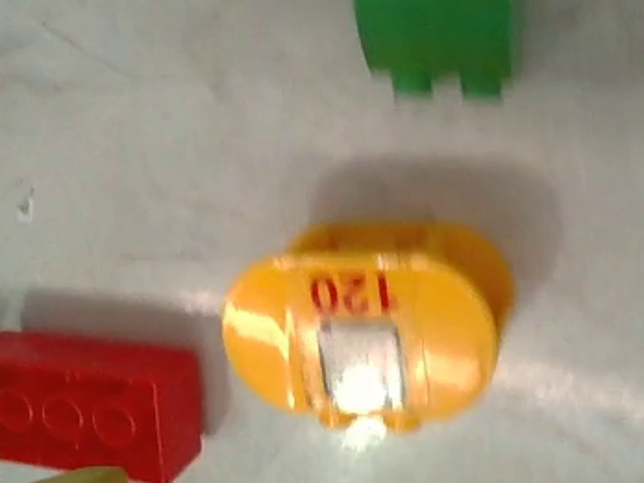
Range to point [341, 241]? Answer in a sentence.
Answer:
It's roughly 17.4 cm from the lens.
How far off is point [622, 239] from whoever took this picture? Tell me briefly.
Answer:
Maybe 16.3 cm.
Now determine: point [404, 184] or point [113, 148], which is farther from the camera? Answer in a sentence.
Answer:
Point [113, 148] is deeper.
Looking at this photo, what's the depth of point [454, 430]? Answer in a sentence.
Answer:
I'd say 19.0 cm.
